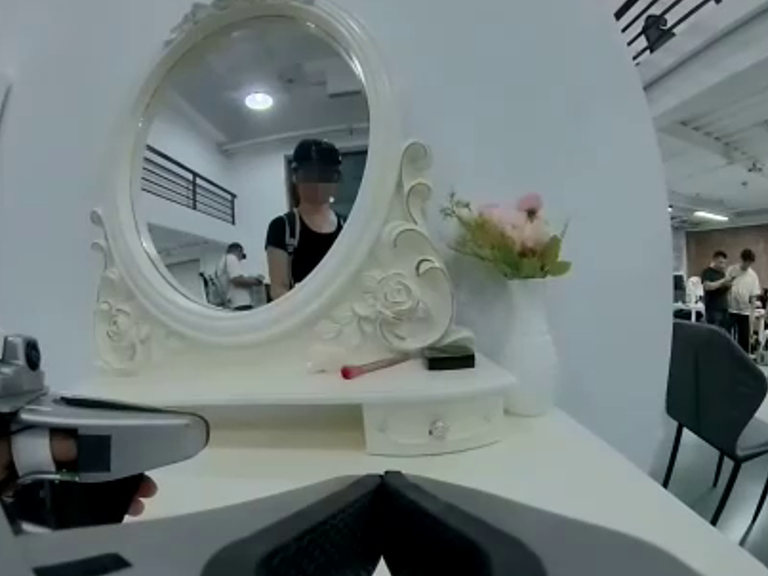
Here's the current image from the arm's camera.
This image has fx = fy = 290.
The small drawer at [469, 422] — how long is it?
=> Roughly 16.7 centimeters
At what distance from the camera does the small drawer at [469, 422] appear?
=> Roughly 32.0 centimeters
